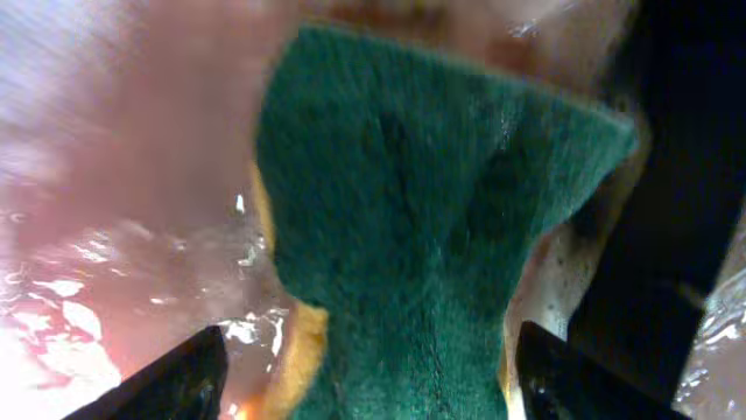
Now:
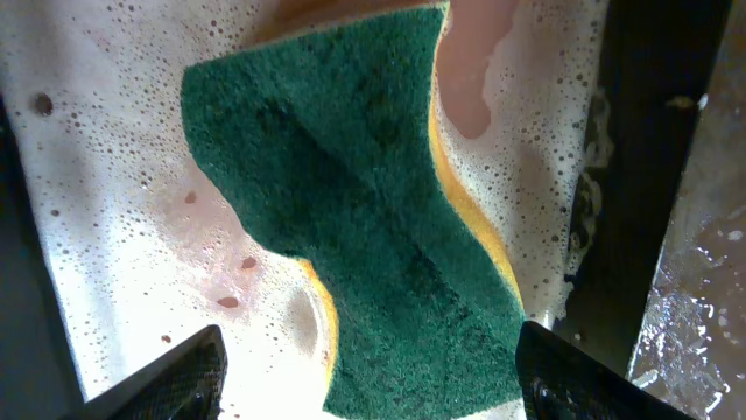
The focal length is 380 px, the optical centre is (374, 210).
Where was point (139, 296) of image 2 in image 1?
out of view
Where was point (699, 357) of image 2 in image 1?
out of view
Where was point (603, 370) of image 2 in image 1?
on the gripper
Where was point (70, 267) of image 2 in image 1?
out of view
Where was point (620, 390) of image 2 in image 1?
on the gripper
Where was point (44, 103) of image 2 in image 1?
out of view
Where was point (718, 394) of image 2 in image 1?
out of view
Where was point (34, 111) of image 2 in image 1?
out of view
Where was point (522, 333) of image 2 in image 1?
on the gripper
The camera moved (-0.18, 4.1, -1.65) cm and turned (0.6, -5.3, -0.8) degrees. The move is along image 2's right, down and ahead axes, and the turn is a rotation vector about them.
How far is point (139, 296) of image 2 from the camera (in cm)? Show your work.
Match in image 1: out of view, so can't triangulate
Estimated depth ~ 13.2 cm
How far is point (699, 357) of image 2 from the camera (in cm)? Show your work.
Match in image 1: out of view, so can't triangulate
Estimated depth ~ 14.2 cm
